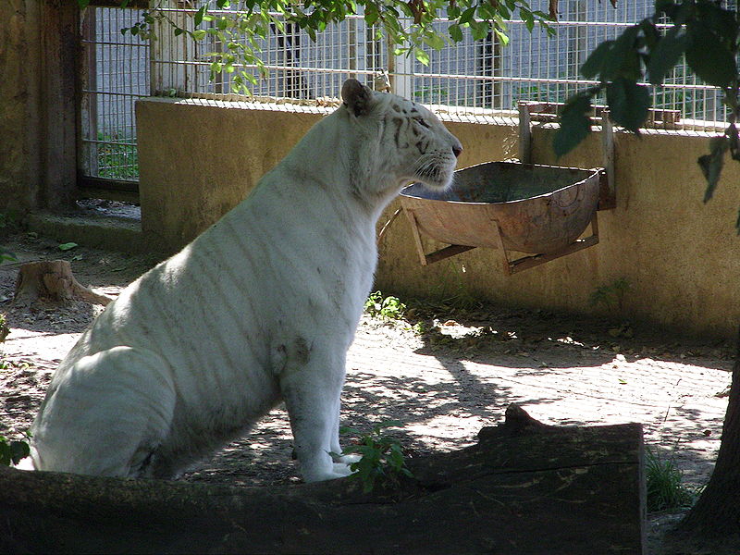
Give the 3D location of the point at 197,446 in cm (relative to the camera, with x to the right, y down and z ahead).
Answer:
(-69, 67, 735)

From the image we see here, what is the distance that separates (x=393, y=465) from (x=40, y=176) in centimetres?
1682

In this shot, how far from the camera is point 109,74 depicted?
21875mm

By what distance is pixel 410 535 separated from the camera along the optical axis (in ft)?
17.0

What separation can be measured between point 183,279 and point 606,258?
7.94 meters

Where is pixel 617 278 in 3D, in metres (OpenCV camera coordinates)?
(2.00, 0.01, 14.93)

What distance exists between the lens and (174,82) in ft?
65.7

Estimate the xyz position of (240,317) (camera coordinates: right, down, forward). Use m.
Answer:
(-0.51, 0.16, 7.37)

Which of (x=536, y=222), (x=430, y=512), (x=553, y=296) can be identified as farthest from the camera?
(x=553, y=296)

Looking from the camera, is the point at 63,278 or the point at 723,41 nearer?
the point at 723,41

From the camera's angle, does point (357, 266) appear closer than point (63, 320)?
Yes

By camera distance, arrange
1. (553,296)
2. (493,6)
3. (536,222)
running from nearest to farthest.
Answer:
(493,6) → (536,222) → (553,296)

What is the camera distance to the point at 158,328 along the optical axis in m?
7.24

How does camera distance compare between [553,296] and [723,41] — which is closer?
[723,41]

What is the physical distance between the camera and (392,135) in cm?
789

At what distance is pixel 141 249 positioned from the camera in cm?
2025

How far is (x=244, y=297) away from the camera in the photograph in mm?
7402

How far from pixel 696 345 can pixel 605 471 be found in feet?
29.5

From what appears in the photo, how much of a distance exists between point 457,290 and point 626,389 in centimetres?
446

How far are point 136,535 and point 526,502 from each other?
111 cm

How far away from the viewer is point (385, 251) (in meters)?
17.4

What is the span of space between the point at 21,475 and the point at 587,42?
1093cm

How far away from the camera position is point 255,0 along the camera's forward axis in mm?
10070
